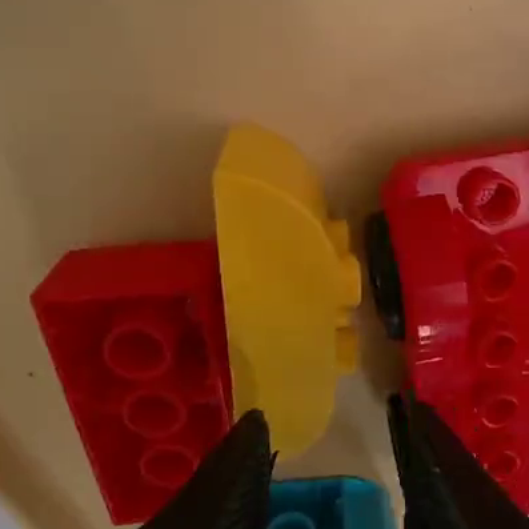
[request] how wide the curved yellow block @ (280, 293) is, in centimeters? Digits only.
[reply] 2.4
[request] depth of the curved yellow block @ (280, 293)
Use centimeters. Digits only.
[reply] 9.1
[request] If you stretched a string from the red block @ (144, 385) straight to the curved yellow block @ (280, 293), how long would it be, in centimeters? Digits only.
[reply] 3.5
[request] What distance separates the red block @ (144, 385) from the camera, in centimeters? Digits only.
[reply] 10.0
